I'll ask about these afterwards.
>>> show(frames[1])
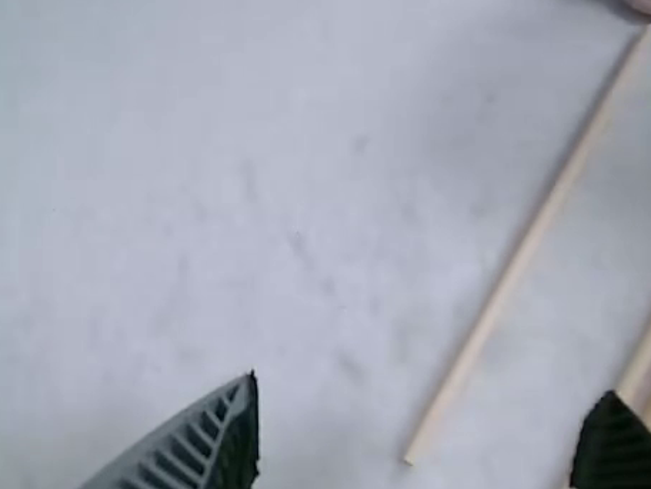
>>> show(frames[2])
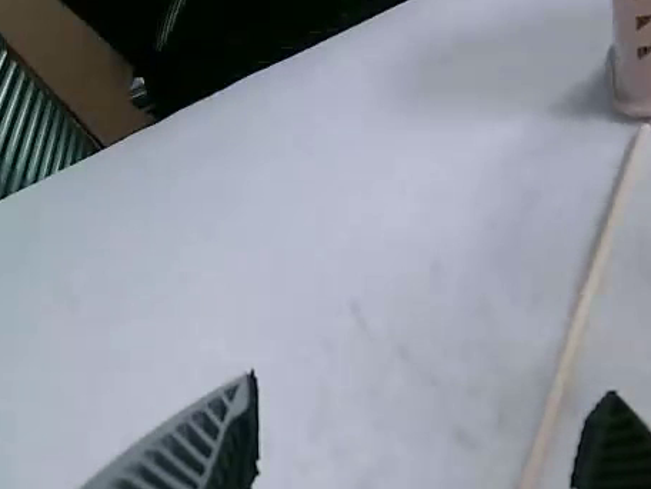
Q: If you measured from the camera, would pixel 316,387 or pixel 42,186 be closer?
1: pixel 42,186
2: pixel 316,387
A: 2: pixel 316,387
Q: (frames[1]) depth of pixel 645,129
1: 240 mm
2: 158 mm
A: 1: 240 mm
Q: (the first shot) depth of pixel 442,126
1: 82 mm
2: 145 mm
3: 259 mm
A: 3: 259 mm
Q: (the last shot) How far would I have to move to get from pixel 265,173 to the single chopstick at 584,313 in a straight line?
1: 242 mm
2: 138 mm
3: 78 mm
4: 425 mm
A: 1: 242 mm
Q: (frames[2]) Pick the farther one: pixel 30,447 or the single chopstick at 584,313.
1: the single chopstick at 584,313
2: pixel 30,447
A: 2: pixel 30,447
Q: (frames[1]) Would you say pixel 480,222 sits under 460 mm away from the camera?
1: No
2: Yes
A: 2: Yes
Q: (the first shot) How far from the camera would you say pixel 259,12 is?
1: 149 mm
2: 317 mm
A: 2: 317 mm
